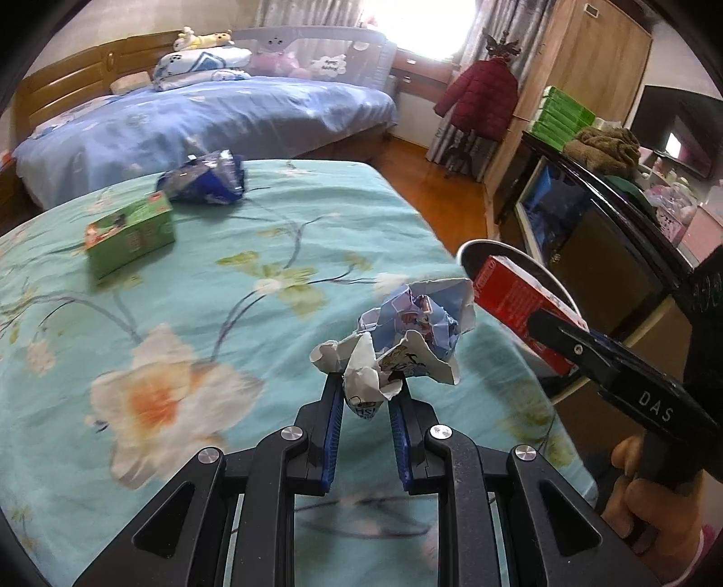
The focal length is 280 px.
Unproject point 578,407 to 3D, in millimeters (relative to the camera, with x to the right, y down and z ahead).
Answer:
(399, 182, 393)

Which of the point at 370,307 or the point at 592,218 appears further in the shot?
the point at 592,218

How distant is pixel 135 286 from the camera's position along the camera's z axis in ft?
0.578

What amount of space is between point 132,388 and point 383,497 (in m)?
0.167

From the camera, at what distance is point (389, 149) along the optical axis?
206.4 centimetres

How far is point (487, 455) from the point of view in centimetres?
7.0

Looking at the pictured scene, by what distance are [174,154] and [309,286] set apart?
42.2cm

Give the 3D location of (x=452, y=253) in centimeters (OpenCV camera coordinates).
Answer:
(39.8, -26.2, 123.1)

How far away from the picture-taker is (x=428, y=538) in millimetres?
117

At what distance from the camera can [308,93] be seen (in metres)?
0.724

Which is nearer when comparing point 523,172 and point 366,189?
point 366,189

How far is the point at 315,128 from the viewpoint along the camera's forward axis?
77.4 centimetres

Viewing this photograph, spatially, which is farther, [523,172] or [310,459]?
[523,172]

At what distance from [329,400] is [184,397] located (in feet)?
0.357

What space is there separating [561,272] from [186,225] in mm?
746

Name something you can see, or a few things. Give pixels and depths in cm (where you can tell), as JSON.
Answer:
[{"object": "blue crumpled bag", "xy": [204, 178], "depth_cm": 22.7}, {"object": "red coat", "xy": [479, 96], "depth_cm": 143.1}, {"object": "green box", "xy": [131, 232], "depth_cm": 17.3}, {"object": "dark cabinet", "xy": [586, 216], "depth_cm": 49.6}, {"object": "crumpled paper wad", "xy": [406, 335]}]

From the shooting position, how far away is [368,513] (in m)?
0.123

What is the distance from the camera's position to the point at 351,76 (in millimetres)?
1376
